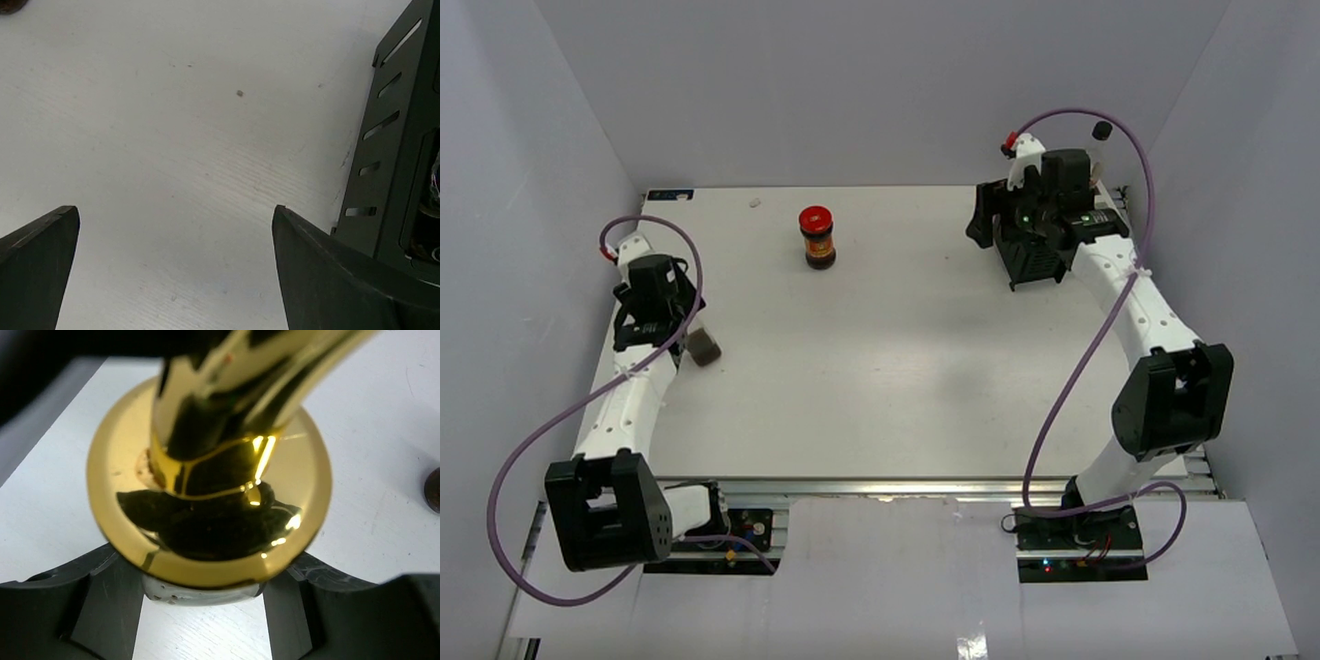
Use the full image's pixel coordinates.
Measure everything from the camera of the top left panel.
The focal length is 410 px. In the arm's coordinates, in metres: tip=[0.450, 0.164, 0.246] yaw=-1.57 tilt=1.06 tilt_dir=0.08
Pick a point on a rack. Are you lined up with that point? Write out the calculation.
Rack: at (400, 122)
Spot straight below the gripper: (220, 230)
Gap right in the picture ≈ 0.117 m
Gap up in the picture ≈ 0.060 m
Picture right, in the arm's axes = (cos(yaw), sin(yaw)) = (cos(-1.57), sin(-1.57)) = (0.001, -1.000)
Picture up, in the arm's axes = (-sin(yaw), cos(yaw)) = (1.000, 0.001)
Move = gap right × picture right + gap up × picture up = 0.117 × (0.001, -1.000) + 0.060 × (1.000, 0.001) = (0.060, -0.117) m
New position = tip + move = (0.450, 0.164) + (0.060, -0.117) = (0.510, 0.047) m
Length of the move = √(0.060² + (-0.117)²) = 0.131 m
Lined up (within 0.02 m)? 0.131 ≥ 0.02, so no
